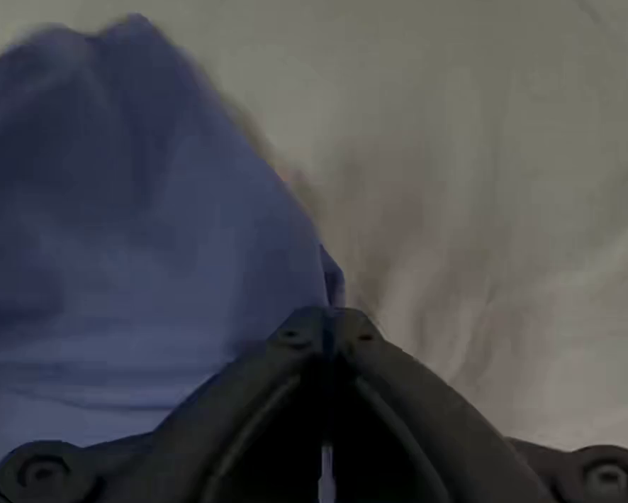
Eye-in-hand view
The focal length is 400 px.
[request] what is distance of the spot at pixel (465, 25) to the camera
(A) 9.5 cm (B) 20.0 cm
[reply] (B) 20.0 cm
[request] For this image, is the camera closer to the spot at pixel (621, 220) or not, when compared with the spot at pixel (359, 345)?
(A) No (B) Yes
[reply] (A) No
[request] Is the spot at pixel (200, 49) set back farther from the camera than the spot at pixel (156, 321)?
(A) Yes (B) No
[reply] (A) Yes
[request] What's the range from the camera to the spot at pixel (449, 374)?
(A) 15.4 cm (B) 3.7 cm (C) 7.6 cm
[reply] (A) 15.4 cm
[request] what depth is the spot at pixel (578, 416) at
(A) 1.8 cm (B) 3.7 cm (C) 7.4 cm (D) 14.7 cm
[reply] (D) 14.7 cm
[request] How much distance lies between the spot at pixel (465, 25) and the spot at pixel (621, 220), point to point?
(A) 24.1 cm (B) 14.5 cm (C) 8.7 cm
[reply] (B) 14.5 cm
